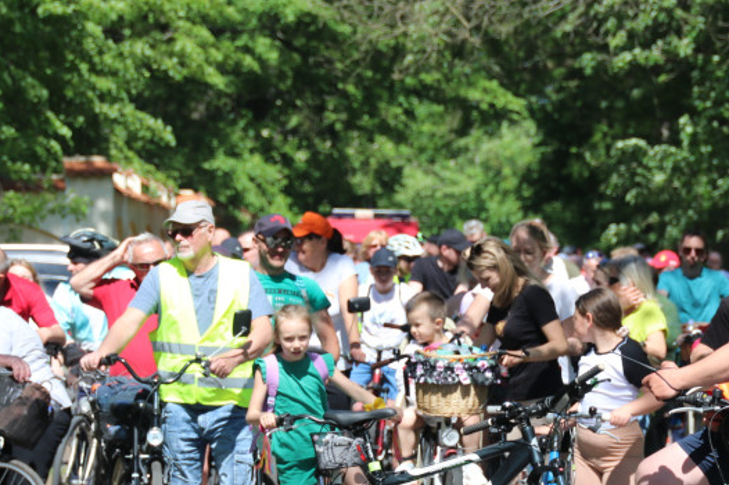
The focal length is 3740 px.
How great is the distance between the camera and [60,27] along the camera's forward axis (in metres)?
54.9

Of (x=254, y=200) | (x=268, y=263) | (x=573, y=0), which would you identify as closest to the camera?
(x=268, y=263)

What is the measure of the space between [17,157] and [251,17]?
12952mm

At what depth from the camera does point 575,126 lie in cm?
7060

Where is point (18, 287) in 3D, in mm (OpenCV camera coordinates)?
(-2235, 291, 24173)

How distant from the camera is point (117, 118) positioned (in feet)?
187

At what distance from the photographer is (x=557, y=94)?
223ft

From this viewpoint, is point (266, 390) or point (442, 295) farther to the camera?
point (442, 295)

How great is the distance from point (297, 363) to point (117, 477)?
1.44 meters

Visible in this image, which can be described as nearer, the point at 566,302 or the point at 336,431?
the point at 336,431

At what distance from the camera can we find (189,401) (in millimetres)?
18685

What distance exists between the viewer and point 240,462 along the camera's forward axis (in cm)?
1877

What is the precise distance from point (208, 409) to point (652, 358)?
3.27 m

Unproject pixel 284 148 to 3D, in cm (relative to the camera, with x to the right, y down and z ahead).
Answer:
(-151, -178, 7111)

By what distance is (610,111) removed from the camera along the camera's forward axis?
6369cm

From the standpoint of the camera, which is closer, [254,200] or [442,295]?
[442,295]

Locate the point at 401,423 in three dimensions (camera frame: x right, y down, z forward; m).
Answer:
(0.24, 1.17, 24.14)

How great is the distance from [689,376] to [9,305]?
35.3ft

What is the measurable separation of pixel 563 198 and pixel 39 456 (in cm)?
5198

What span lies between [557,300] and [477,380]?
4647 millimetres

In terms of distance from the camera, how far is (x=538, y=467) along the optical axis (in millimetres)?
16113

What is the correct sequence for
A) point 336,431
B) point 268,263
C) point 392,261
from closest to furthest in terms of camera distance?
point 336,431
point 268,263
point 392,261

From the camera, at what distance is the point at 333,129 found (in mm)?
72816
